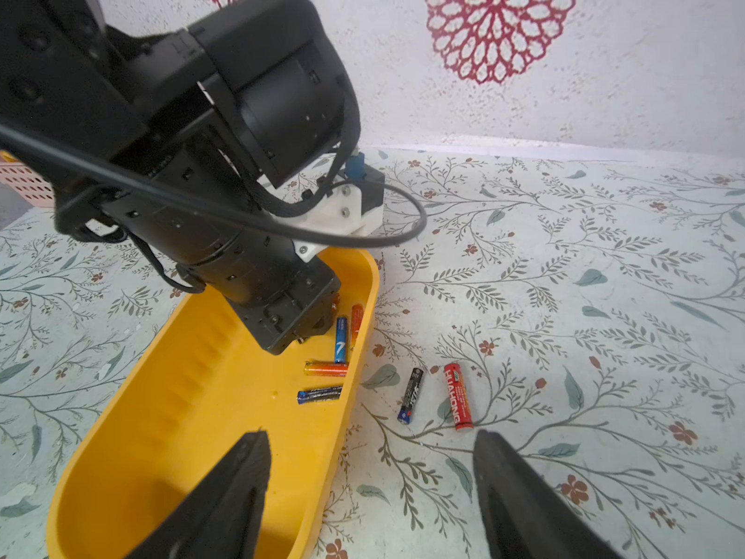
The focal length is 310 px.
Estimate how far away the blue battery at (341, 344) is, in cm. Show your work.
Actual span ≈ 4.1 cm
Edge pixels: (340, 363), (343, 316)
Span in pixels = √((343 − 340)² + (363 − 316)²) = 47 px
Depth = focal length × actual span / span in pixels = 310 × 4.1 / 47 = 27.0 cm
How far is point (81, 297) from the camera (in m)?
0.383
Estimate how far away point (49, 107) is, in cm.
9.3
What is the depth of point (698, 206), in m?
0.351
